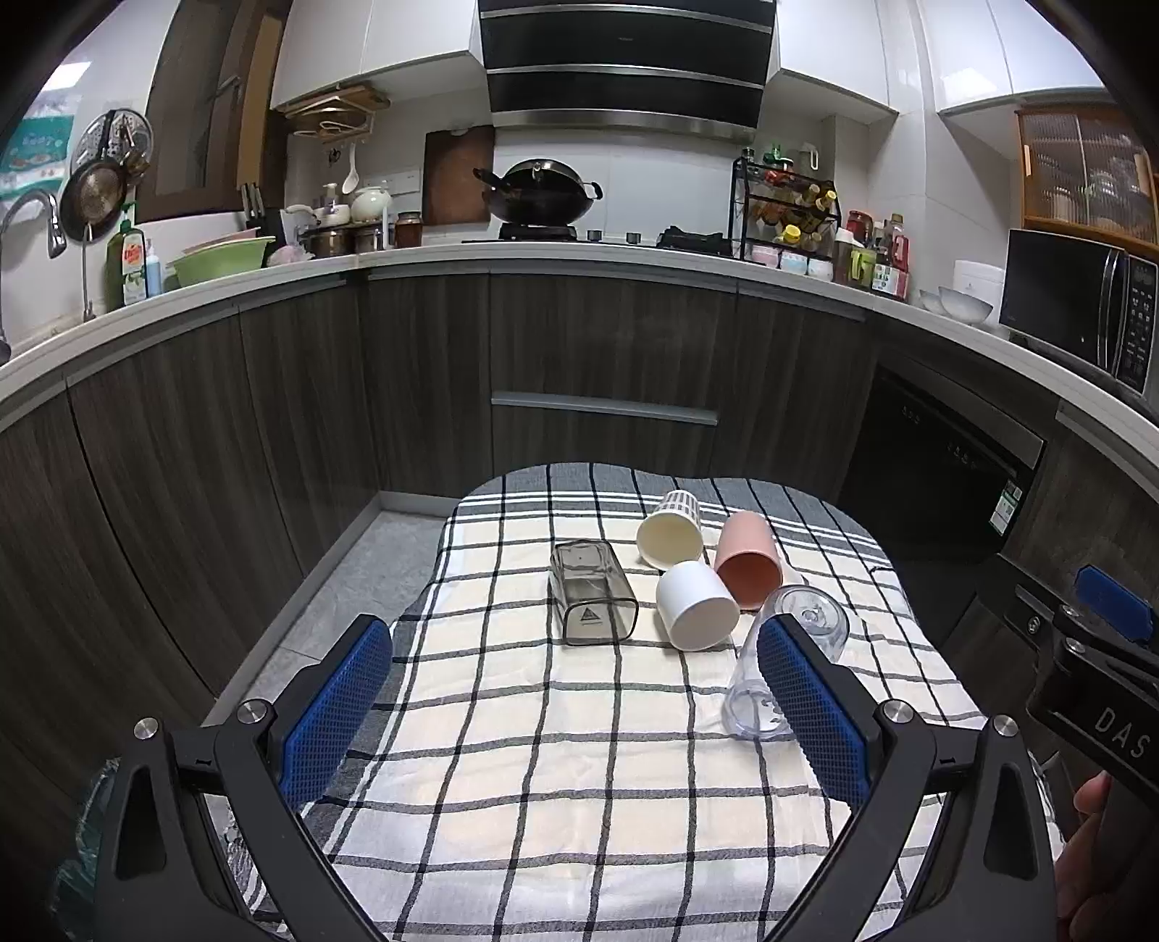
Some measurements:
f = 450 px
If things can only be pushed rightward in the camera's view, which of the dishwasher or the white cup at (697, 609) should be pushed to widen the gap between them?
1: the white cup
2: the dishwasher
2
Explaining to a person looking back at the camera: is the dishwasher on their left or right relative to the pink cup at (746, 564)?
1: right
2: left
2
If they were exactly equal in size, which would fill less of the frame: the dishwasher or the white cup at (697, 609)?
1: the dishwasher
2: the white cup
1
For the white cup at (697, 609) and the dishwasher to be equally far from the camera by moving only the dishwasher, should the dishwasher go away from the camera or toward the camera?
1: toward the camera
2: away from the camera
1
